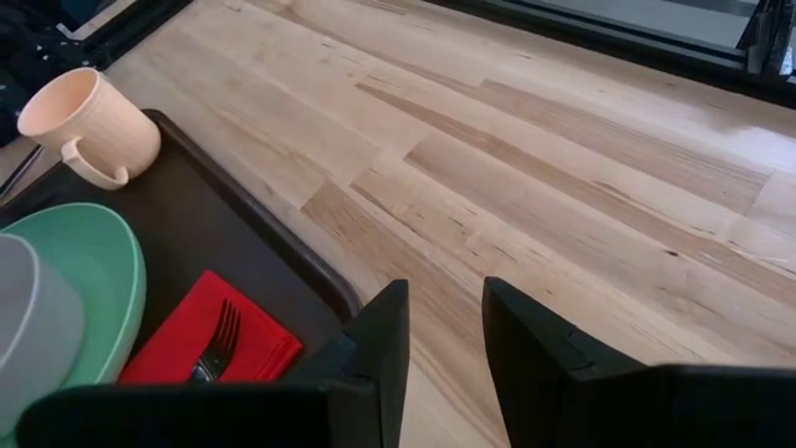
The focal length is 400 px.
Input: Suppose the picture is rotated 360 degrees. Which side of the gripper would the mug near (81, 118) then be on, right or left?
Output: left
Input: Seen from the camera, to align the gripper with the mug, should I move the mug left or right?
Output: right
